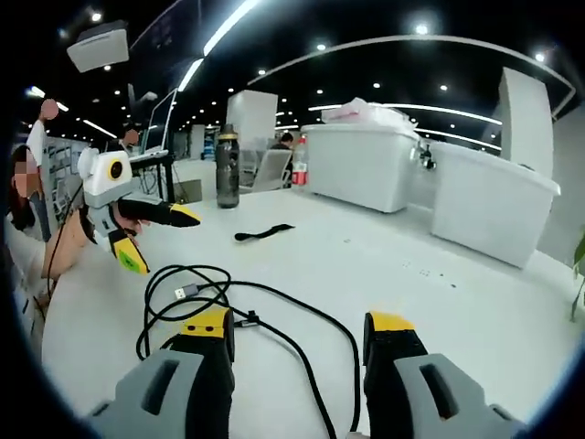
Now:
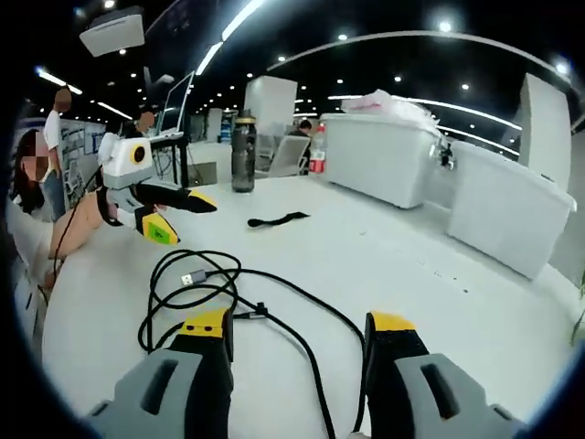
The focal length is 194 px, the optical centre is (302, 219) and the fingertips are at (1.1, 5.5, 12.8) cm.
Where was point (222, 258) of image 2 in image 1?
[212, 271]
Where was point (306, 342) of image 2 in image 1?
[300, 347]
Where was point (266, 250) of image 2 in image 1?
[254, 262]
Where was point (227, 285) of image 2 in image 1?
[218, 297]
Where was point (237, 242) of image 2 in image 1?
[225, 256]
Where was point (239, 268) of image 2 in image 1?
[228, 280]
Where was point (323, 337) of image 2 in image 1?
[316, 342]
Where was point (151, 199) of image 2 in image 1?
[133, 215]
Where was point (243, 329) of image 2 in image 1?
[238, 336]
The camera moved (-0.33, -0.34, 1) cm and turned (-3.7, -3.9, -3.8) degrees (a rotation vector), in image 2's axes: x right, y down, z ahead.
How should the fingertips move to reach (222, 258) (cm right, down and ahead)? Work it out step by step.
In image 1: (212, 271)
Lens distortion: small
With the camera's turn undone = (212, 271) rotated by (3.7, 3.9, 3.8) degrees = (226, 251)
Disparity in y = 251 - 258 = -7 px, too small to triangulate
Depth ≈ 25.6 cm
Right of the camera ≈ -11.4 cm
Down from the camera ≈ 5.5 cm
From the fingertips = (right, down, depth) - fingertips = (-11.4, 5.5, 25.6) - (1.1, 5.5, 12.8) = (-12.5, 0.0, 12.8) cm
Would closing now pinch that exact spot? no
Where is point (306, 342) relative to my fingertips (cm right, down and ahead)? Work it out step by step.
In image 1: (300, 347)
Lens distortion: too large to triangulate
Depth ≈ 14.4 cm
Right of the camera ≈ 0.4 cm
Down from the camera ≈ 10.7 cm
From the fingertips = (right, down, depth) - fingertips = (0.4, 10.7, 14.4) - (1.1, 5.5, 12.8) = (-0.7, 5.2, 1.6) cm
Would closing now pinch that exact spot? no
